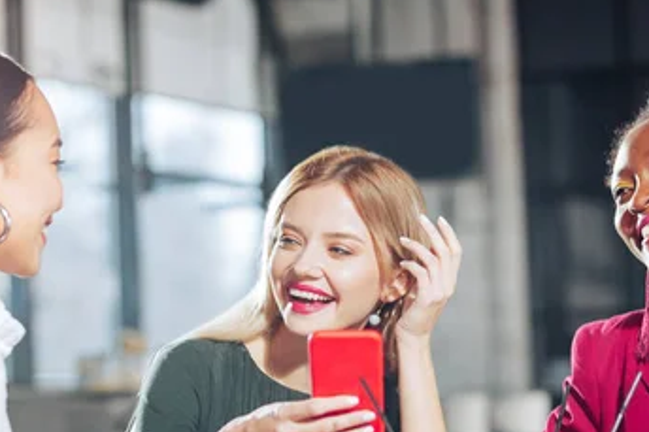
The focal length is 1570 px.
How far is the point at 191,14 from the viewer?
1047 cm

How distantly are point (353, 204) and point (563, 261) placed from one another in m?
8.53

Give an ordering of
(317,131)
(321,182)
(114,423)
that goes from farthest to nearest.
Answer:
(317,131), (114,423), (321,182)

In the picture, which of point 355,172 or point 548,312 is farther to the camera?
point 548,312

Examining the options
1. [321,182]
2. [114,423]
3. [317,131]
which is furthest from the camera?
[317,131]

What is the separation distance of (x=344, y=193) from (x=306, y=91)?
7.53 meters

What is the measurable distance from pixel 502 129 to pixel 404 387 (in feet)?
28.8

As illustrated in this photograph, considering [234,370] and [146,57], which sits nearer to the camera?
[234,370]

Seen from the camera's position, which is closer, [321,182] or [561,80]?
[321,182]

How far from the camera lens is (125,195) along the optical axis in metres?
9.74

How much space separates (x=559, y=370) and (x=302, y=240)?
28.1 ft

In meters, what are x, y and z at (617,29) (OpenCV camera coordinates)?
(1.98, -1.26, 10.62)

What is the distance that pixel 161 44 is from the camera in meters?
10.2

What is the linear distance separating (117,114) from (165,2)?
941mm

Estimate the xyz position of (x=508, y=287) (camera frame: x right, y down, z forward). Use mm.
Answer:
(1269, 494, 10791)

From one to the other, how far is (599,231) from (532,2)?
167 cm

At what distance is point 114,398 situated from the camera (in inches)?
308

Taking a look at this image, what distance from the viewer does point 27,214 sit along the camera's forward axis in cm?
194

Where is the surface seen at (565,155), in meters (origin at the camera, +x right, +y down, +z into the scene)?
(1.65, -0.41, 10.77)

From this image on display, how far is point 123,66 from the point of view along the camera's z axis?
9.94 meters

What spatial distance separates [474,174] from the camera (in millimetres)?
10451

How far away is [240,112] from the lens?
10563 millimetres

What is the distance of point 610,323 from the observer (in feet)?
8.73
